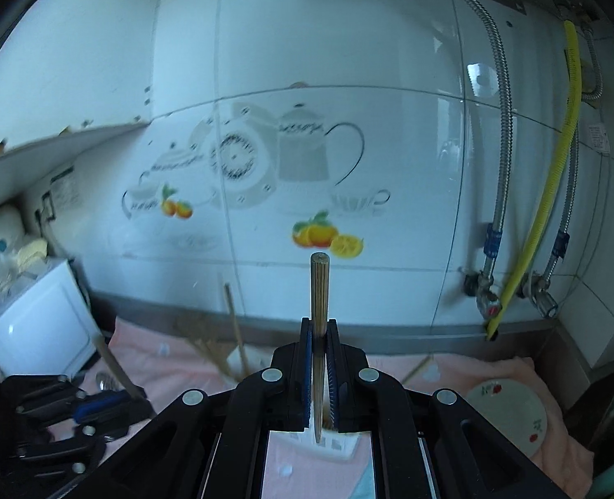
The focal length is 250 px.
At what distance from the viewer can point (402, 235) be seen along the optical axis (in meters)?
0.33

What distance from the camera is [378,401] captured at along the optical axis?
63 mm

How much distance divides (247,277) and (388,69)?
1.205 feet

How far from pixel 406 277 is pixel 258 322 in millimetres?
259

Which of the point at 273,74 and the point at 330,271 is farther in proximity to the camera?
the point at 330,271

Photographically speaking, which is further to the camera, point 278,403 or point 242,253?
point 242,253

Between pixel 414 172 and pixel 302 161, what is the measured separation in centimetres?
14.4

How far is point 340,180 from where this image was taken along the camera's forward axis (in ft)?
1.03

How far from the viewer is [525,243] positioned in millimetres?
273

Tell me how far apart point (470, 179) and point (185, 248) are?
451mm

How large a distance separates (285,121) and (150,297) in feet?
1.47

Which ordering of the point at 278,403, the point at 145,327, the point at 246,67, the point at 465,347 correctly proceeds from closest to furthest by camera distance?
the point at 278,403
the point at 246,67
the point at 465,347
the point at 145,327

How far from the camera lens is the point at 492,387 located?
1.049 feet

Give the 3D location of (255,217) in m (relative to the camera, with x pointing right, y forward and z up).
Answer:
(-0.074, 0.356, 0.045)

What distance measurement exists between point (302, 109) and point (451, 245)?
0.27 m

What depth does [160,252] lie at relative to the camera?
1.356 ft

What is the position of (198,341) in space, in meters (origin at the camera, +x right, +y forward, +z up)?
(-0.217, 0.448, -0.179)

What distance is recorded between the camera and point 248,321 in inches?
16.87

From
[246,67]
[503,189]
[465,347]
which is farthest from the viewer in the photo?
[465,347]

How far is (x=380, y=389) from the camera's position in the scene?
0.223 ft

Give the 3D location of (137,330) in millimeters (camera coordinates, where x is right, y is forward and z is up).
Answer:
(-402, 476, -184)

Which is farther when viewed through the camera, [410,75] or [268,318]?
[268,318]

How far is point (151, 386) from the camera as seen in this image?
0.39 metres
